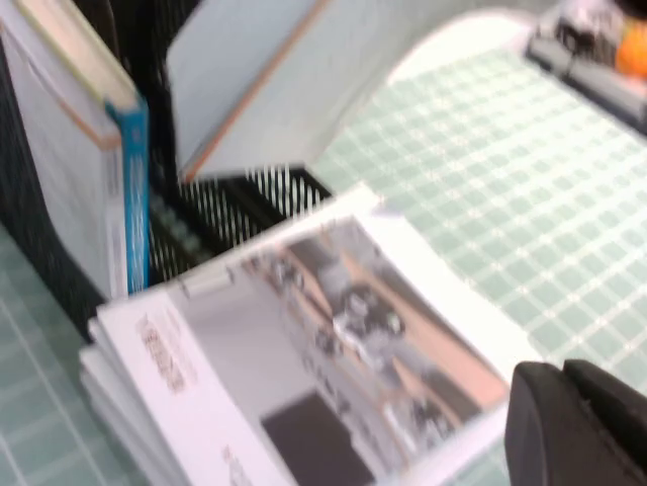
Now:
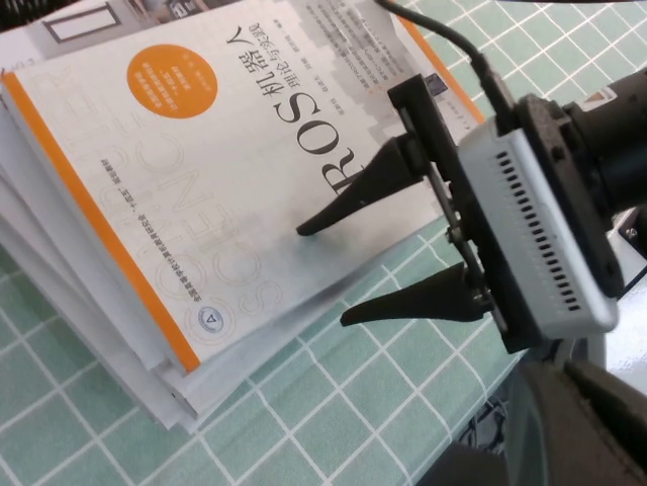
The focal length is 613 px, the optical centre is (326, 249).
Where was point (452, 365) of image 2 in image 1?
out of view
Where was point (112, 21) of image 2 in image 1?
[231, 279]
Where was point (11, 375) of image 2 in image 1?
out of view
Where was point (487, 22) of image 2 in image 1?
[542, 256]
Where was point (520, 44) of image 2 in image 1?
[573, 274]
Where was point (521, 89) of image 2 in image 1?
[578, 316]
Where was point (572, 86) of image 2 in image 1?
[628, 312]
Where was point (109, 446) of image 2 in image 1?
out of view
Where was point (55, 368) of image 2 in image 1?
out of view
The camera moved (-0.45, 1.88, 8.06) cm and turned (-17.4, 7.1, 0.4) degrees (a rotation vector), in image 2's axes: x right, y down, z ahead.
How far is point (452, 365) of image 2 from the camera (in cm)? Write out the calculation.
Same point in image 1: out of view, so can't triangulate
Estimated depth ≈ 46.8 cm
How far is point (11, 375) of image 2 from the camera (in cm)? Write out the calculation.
Same point in image 1: out of view, so can't triangulate
Estimated depth ≈ 39.0 cm
